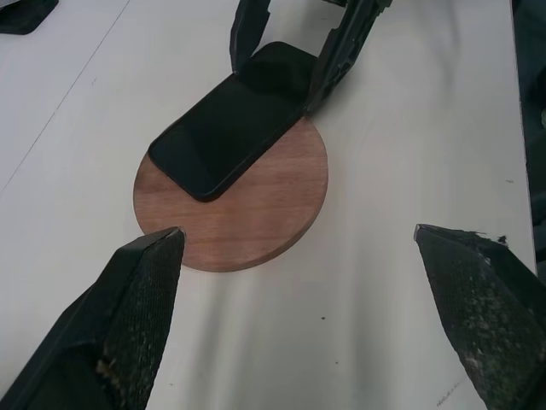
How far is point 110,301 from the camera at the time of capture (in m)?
0.06

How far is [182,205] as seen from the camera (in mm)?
232

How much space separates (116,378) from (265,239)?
151 mm

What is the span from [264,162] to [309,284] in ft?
0.29

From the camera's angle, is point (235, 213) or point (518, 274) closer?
point (518, 274)

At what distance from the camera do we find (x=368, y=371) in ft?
0.59

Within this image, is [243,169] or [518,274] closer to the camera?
[518,274]

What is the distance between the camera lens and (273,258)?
21.5 cm

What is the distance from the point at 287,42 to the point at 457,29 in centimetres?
14.2

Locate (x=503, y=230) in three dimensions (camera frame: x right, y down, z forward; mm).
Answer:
(137, 14, 201)

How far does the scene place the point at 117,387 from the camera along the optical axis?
0.06 m

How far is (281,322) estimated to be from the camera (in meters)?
0.20

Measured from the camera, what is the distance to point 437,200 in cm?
21.4

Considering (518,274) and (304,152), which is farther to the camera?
(304,152)

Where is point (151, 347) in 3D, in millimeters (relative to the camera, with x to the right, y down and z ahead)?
(-28, 32, 76)

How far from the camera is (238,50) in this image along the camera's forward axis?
0.864ft

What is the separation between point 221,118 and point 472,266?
0.719ft

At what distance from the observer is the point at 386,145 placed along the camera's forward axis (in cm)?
23.8

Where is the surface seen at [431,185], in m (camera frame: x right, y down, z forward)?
(0.102, -0.014, 0.219)

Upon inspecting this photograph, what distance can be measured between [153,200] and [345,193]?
0.13 m

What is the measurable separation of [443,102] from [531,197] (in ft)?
0.29
